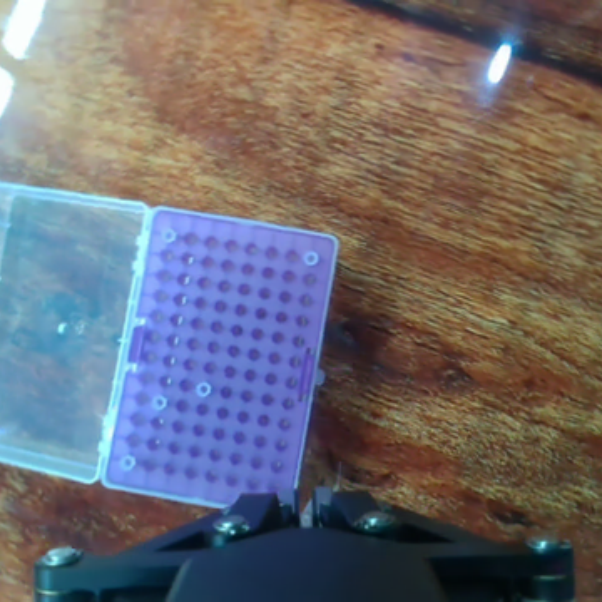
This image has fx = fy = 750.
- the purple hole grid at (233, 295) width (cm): 8.0
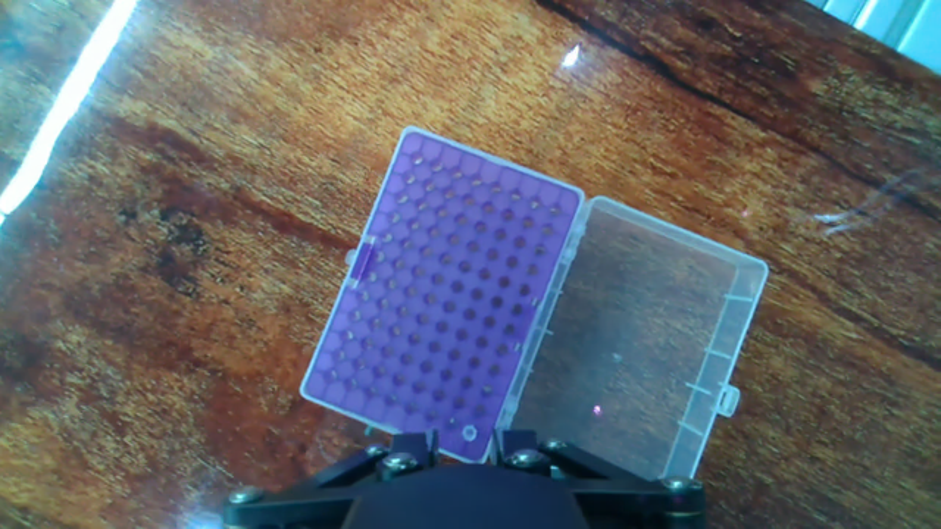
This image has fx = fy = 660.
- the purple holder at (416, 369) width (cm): 8.1
